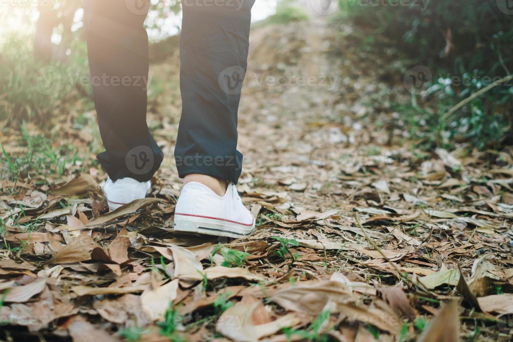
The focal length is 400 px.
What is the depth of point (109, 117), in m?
0.807
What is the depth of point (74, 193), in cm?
91.9
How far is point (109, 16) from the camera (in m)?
0.738
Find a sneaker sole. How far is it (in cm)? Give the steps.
Location: (211, 227)
Edges: (174, 221), (253, 230)
Size in the image = sqrt((253 - 174)^2 + (230 - 221)^2) = 80 px
Physical size ≈ 13.4 cm
Distance = focal length * physical size / size in the image = 400 * 13.4 / 80 = 67.0 cm
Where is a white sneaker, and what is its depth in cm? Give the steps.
Location: (212, 212)
Edges: (176, 204), (254, 222)
Size in the image = sqrt((254 - 176)^2 + (222 - 204)^2) = 80 px
Physical size ≈ 13.5 cm
Distance = focal length * physical size / size in the image = 400 * 13.5 / 80 = 67.5 cm
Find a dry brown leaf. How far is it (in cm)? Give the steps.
Location: (333, 301)
Edges: (277, 291), (398, 321)
Size in the image = sqrt((398 - 277)^2 + (321 - 291)^2) = 125 px
Physical size ≈ 16.2 cm
Distance = focal length * physical size / size in the image = 400 * 16.2 / 125 = 51.8 cm
